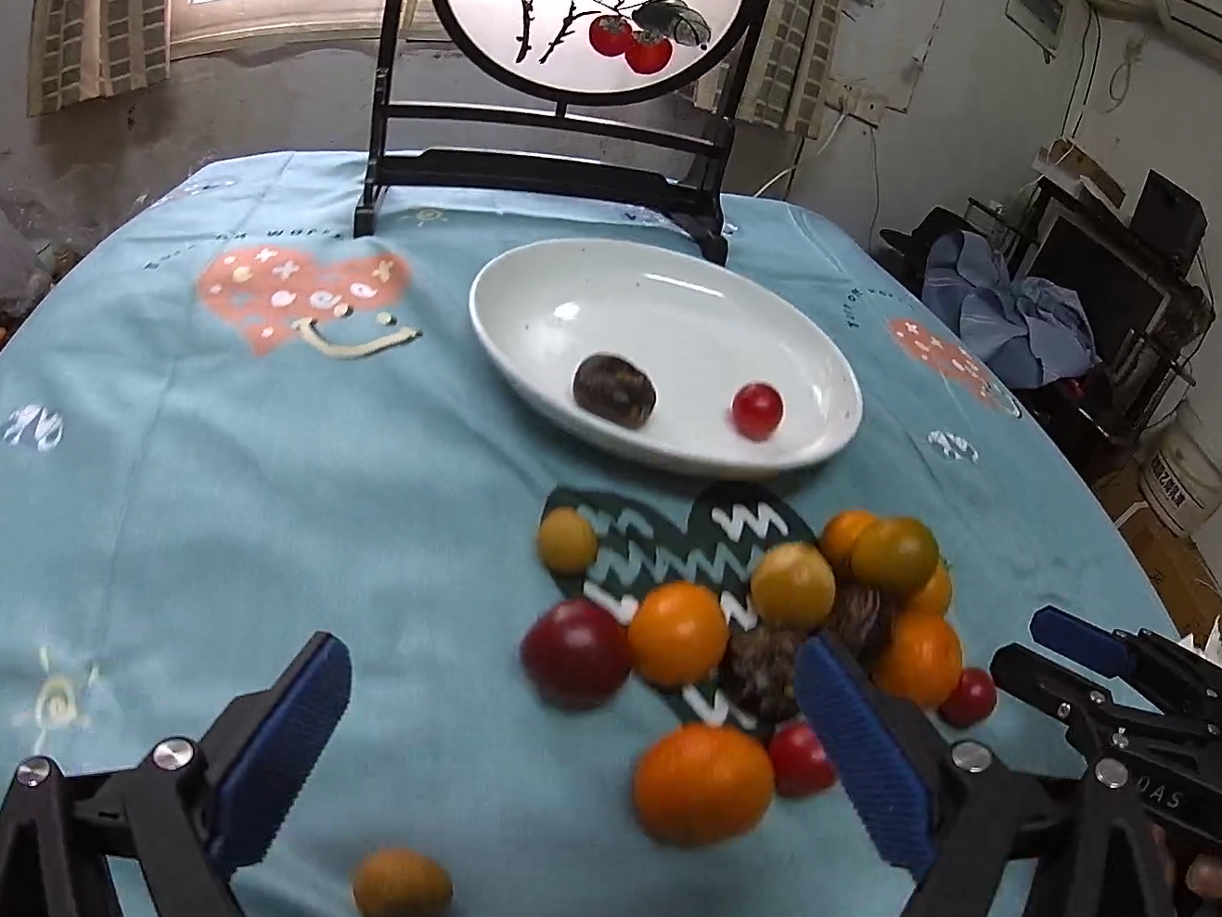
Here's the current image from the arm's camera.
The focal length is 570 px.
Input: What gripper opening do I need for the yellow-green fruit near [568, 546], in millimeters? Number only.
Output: 26
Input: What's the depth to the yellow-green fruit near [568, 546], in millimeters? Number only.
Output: 231
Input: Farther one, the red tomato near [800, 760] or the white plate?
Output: white plate
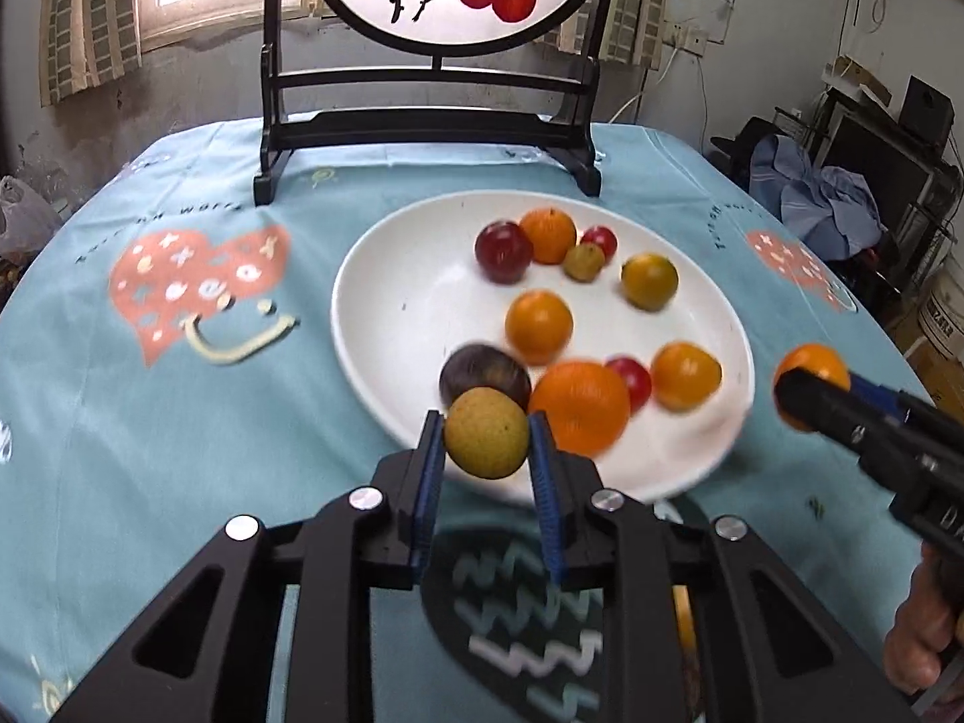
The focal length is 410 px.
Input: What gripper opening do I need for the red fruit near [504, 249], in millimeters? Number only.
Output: 37
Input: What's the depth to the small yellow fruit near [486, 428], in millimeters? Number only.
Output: 109
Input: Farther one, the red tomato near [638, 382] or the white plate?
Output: white plate
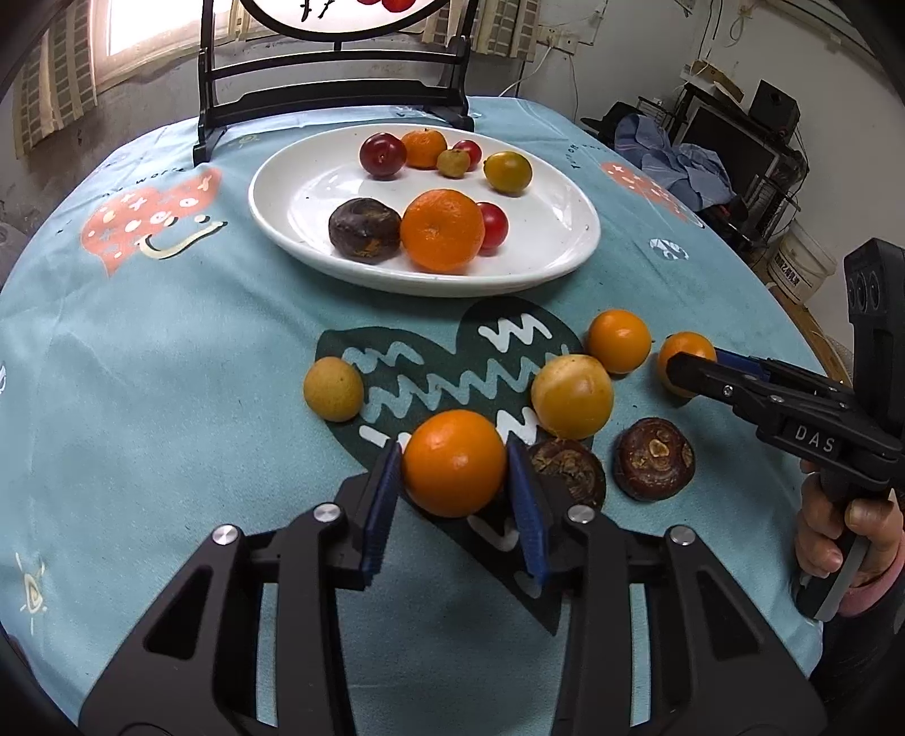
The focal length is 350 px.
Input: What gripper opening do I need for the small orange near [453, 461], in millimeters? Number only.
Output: 35
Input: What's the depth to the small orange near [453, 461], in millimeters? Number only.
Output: 107
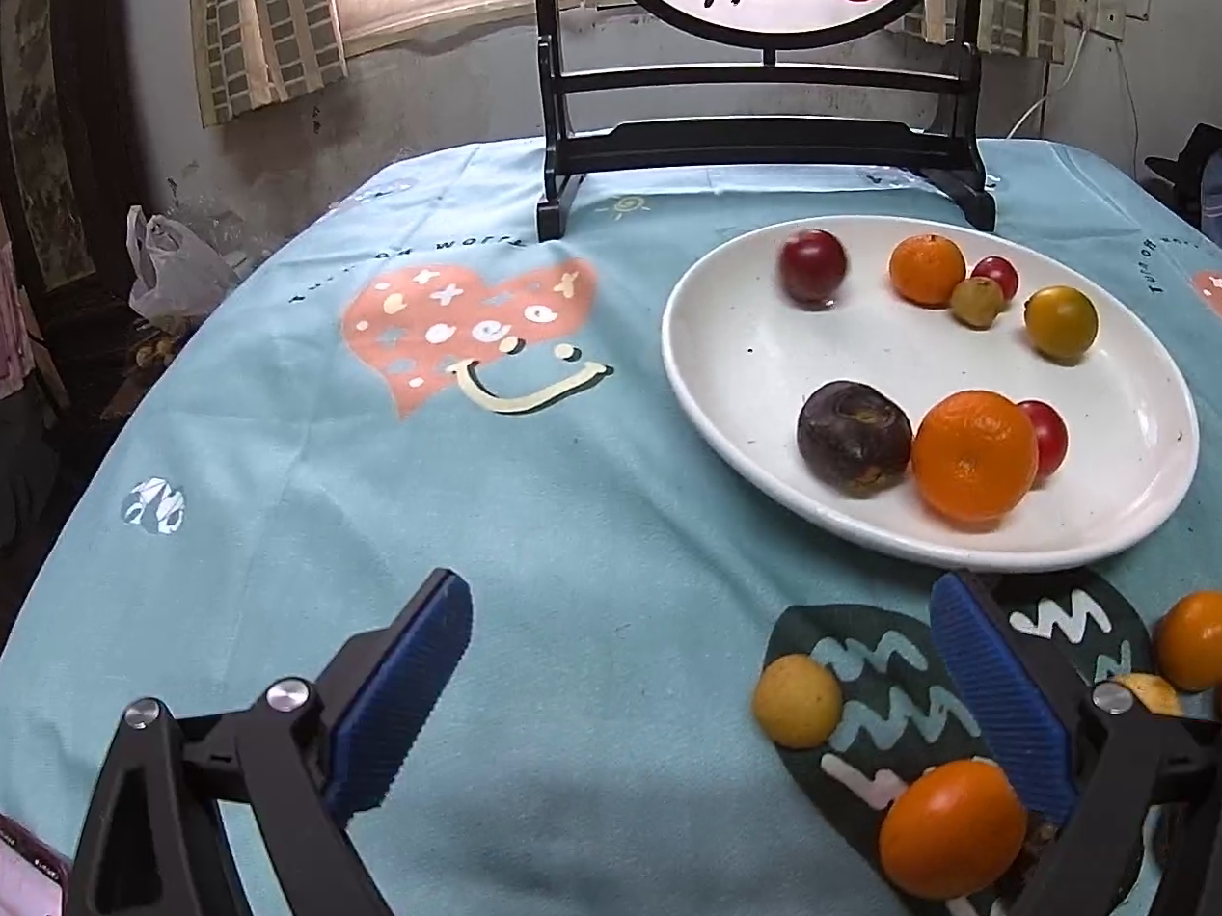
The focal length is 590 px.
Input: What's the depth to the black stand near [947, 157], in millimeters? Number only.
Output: 457
